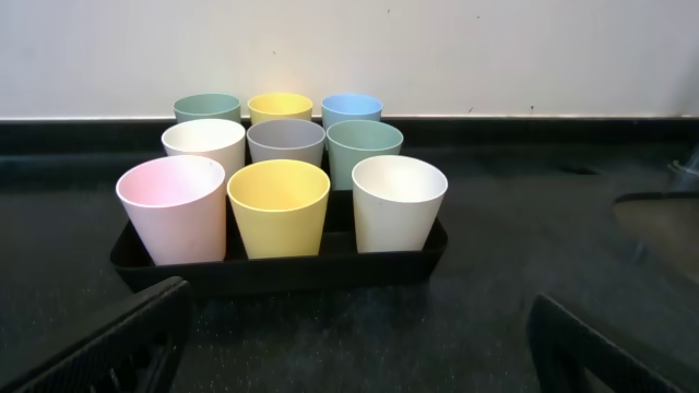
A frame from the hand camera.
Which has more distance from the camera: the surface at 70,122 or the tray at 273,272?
surface at 70,122
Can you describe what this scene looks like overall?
Several plain cups in soft colours stand in rows in a black tray on a dark countertop. A pale wall is behind them, and the dark fingers of a gripper reach in from the bottom corners.
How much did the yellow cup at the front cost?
The photo doesn't show a price, so I can't tell what it cost.
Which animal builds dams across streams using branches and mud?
The beaver.
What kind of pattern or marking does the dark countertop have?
The dark countertop is covered in fine, lighter specks.
